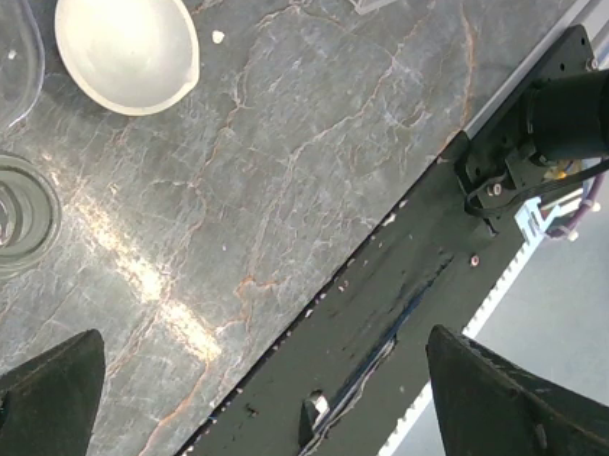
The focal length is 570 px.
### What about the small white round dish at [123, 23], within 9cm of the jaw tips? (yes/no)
no

